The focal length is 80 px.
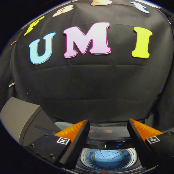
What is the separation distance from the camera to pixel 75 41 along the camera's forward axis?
0.32 m

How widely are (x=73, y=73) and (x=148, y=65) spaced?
39.8cm

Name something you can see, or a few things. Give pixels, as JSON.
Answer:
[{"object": "blue garment", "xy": [107, 158]}, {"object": "top-loading washing machine", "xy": [109, 145]}]

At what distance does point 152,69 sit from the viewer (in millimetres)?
307

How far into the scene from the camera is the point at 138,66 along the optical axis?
0.32 m

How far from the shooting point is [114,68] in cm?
35.7

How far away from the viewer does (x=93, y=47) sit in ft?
1.06

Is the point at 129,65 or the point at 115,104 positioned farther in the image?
the point at 115,104

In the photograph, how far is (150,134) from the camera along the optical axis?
2.40 inches

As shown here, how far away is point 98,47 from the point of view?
319 mm

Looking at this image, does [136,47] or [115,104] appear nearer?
[136,47]

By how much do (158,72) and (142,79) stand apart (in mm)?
122

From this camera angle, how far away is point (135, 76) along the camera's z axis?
0.35m

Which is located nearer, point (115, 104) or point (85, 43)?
point (85, 43)

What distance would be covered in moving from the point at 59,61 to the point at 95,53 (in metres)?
0.20

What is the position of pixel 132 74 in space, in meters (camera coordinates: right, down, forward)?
(0.228, -0.077, 0.349)

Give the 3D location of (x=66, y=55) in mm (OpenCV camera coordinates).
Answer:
(-114, -181, 366)

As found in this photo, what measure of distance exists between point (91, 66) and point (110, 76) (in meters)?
0.11
